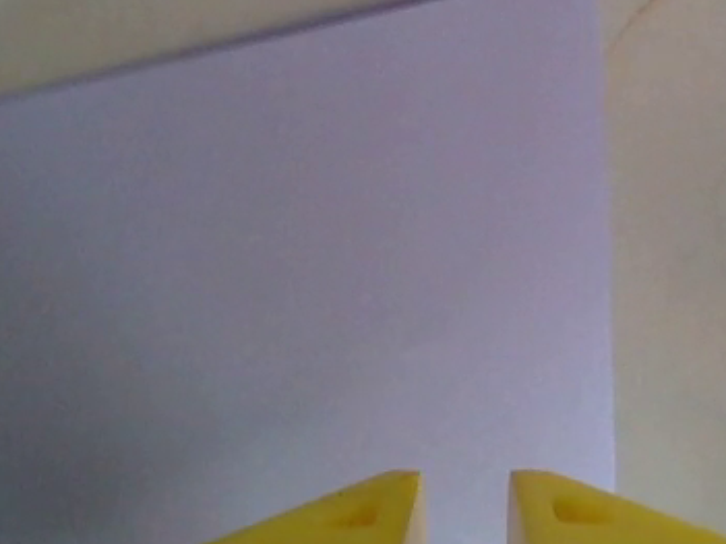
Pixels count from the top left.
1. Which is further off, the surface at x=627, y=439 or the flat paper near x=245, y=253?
surface at x=627, y=439
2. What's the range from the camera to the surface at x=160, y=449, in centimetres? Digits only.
10.2
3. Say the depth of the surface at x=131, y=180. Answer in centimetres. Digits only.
8.8
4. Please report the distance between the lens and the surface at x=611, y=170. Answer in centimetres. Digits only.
12.4
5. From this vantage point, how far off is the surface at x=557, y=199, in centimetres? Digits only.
12.0
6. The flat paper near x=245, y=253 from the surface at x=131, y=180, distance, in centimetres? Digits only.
1.6
